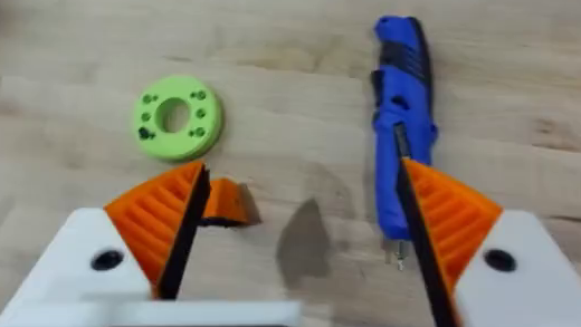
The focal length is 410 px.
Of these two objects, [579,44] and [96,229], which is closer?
[96,229]

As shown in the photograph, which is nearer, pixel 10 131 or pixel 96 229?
pixel 96 229

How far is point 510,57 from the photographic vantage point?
0.38 m

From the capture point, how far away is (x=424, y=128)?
1.133 feet

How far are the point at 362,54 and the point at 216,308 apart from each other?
0.35 meters

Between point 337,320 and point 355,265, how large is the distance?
5.0 cm

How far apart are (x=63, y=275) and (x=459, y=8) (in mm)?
410

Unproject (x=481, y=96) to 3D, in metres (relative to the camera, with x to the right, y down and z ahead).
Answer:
(0.180, -0.063, 0.381)

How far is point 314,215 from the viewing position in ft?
1.25

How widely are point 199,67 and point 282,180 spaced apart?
0.15 m

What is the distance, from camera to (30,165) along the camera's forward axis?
44.2 centimetres

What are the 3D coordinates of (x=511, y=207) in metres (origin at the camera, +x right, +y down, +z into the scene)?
(0.193, 0.038, 0.357)

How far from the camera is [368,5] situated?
16.55 inches

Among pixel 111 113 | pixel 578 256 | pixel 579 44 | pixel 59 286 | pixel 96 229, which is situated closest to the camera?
pixel 59 286

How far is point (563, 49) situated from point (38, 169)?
1.779ft

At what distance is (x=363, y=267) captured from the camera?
0.37 metres

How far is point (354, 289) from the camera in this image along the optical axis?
363mm

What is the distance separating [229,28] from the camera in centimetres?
44.1

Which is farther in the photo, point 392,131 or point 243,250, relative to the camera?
point 243,250

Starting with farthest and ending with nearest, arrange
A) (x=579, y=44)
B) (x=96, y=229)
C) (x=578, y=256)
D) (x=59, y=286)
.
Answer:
(x=579, y=44) > (x=578, y=256) > (x=96, y=229) > (x=59, y=286)

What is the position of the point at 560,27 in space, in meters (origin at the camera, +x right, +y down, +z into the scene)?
(0.258, -0.131, 0.382)

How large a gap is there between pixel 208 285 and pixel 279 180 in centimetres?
11.7

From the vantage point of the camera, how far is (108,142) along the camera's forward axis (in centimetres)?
43.4
